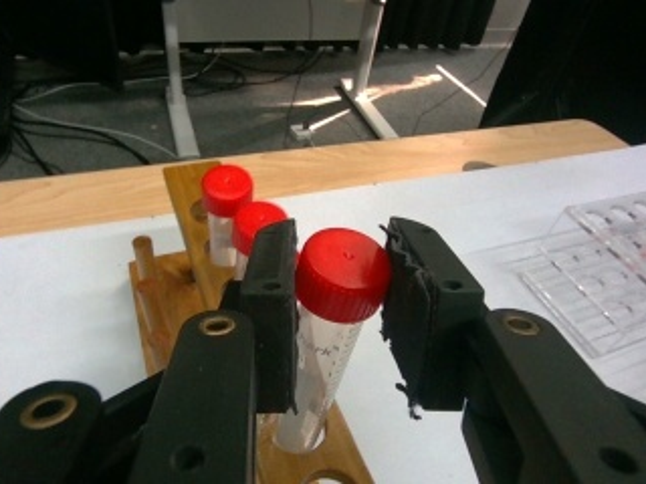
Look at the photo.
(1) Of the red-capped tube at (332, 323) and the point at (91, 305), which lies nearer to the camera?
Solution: The red-capped tube at (332, 323).
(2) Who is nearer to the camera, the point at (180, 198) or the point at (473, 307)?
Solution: The point at (473, 307).
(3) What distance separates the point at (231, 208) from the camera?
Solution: 17.2 cm.
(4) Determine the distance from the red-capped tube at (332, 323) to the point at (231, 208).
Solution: 9.3 cm.
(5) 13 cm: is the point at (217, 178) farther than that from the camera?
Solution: Yes.
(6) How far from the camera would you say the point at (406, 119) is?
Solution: 180.3 cm.
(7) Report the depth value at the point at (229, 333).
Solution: 6.7 cm.
